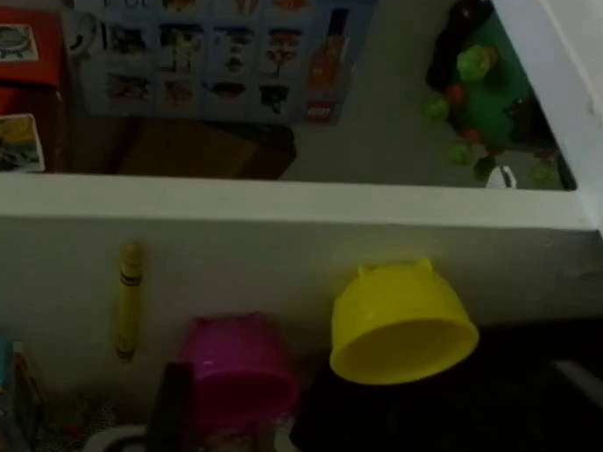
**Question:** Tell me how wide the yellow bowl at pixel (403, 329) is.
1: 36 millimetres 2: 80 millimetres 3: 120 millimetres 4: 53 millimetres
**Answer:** 4

